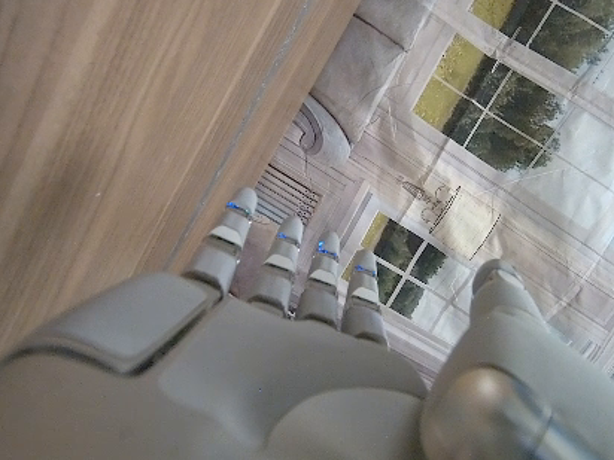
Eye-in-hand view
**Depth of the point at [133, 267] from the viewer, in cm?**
About 36.2 cm.

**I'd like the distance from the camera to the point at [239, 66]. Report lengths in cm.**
32.8 cm, roughly.

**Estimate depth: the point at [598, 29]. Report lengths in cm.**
I'd say 54.6 cm.

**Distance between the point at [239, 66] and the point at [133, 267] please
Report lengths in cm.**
approx 21.5 cm

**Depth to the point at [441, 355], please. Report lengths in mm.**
The depth is 759 mm.

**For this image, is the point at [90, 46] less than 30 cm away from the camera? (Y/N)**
Y

